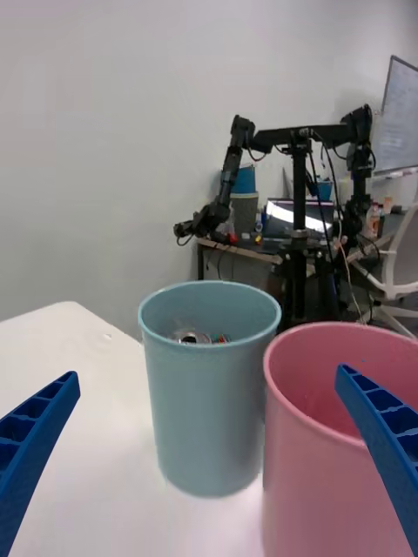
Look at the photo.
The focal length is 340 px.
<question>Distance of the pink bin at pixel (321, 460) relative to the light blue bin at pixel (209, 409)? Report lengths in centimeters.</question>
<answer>The segment joining the light blue bin at pixel (209, 409) and the pink bin at pixel (321, 460) has a length of 14.1cm.</answer>
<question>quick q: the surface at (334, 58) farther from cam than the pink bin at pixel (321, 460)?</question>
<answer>yes</answer>
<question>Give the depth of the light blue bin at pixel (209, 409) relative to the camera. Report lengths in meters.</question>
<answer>In camera coordinates, the light blue bin at pixel (209, 409) has a depth of 0.355m.</answer>
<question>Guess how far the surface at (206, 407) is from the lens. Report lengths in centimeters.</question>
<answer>The surface at (206, 407) lies at roughly 35.4cm from the camera.</answer>
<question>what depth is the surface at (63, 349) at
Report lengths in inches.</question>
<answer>The surface at (63, 349) is at a depth of 28.3in.</answer>
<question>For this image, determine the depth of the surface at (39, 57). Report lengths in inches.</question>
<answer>The surface at (39, 57) has a depth from the camera of 47.6in.</answer>
